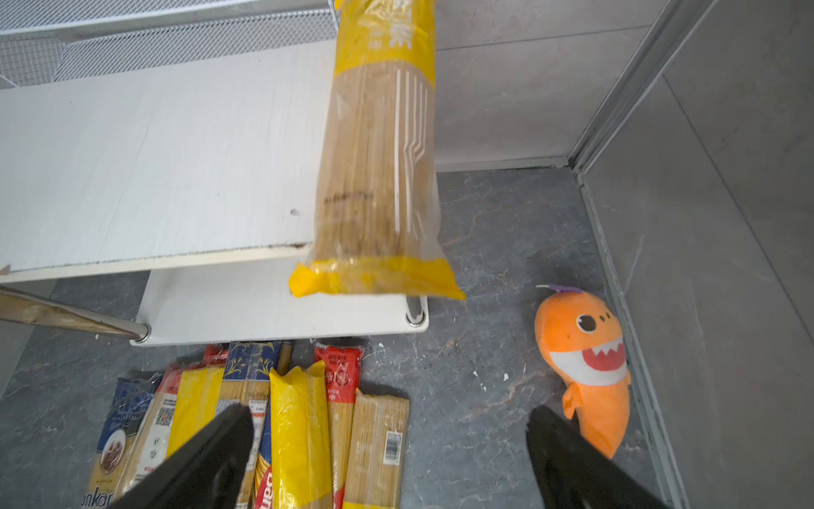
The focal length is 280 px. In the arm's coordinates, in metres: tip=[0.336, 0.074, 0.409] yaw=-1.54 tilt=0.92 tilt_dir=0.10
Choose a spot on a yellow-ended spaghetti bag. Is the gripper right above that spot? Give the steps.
Yellow-ended spaghetti bag: at (301, 442)
Going straight down, the gripper lands at: (410, 404)
Error right in the picture: about -0.148 m
Error up in the picture: about -0.041 m
Picture right, in the arm's axes = (cos(yaw), sin(yaw)) = (cos(-1.54), sin(-1.54)) = (0.031, -1.000)
Picture up, in the arm's axes = (-sin(yaw), cos(yaw)) = (1.000, 0.031)
Move = error right * picture right + error up * picture up = -0.148 * (0.031, -1.000) + (-0.041) * (1.000, 0.031) = (-0.046, 0.147) m
New position = tip + move = (0.336, 0.074) + (-0.046, 0.147) = (0.290, 0.221) m
Length of the move = sqrt((-0.046)^2 + 0.147^2) = 0.154 m
Lined up (within 0.02 m)? 0.154 >= 0.02, so no
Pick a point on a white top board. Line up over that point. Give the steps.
White top board: at (159, 166)
Going straight down, the gripper lands at: (410, 404)
Error right in the picture: about -0.185 m
Error up in the picture: about 0.164 m
Picture right, in the arm's axes = (cos(yaw), sin(yaw)) = (cos(-1.54), sin(-1.54)) = (0.031, -1.000)
Picture up, in the arm's axes = (-sin(yaw), cos(yaw)) = (1.000, 0.031)
Move = error right * picture right + error up * picture up = -0.185 * (0.031, -1.000) + 0.164 * (1.000, 0.031) = (0.158, 0.190) m
New position = tip + move = (0.336, 0.074) + (0.158, 0.190) = (0.494, 0.264) m
Length of the move = sqrt(0.158^2 + 0.190^2) = 0.247 m
Lined up before the move (within 0.02 m)? 0.247 >= 0.02, so no
